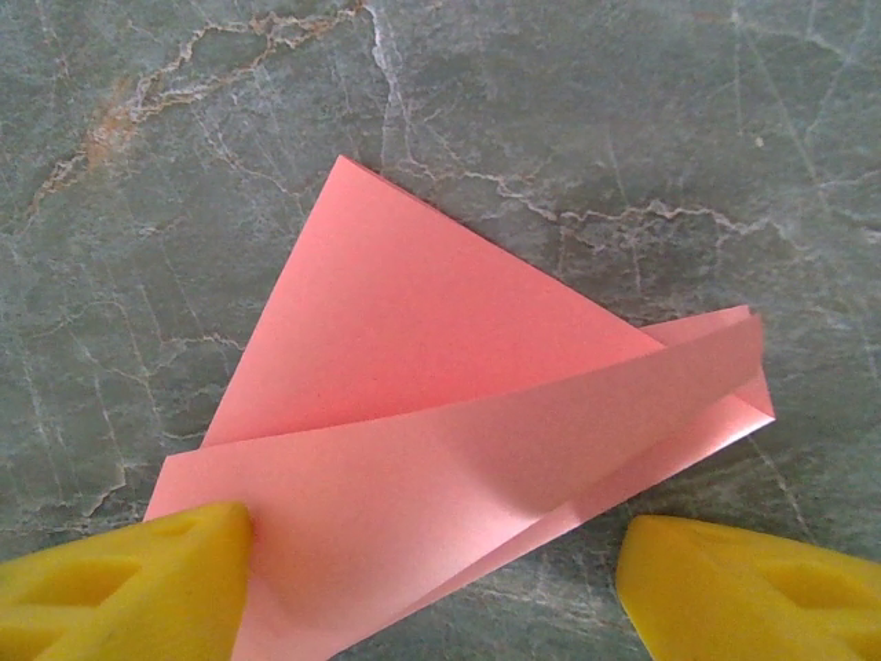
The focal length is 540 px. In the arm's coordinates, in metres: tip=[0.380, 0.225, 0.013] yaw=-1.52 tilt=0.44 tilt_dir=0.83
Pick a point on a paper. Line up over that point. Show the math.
Paper: pixel (432, 409)
Going straight down, the gripper lands at: (448, 528)
Error right in the picture ≈ -0.001 m
Error up in the picture ≈ 0.023 m
Picture right, in the arm's axes = (cos(yaw), sin(yaw)) = (cos(-1.52), sin(-1.52)) = (0.051, -0.999)
Picture up, in the arm's axes = (-sin(yaw), cos(yaw)) = (0.999, 0.051)
Move = error right × picture right + error up × picture up = -0.001 × (0.051, -0.999) + 0.023 × (0.999, 0.051) = (0.023, 0.002) m
New position = tip + move = (0.380, 0.225) + (0.023, 0.002) = (0.403, 0.227) m
Length of the move = √(0.023² + 0.002²) = 0.023 m
Lined up already (within 0.02 m)? 0.023 ≥ 0.02, so no
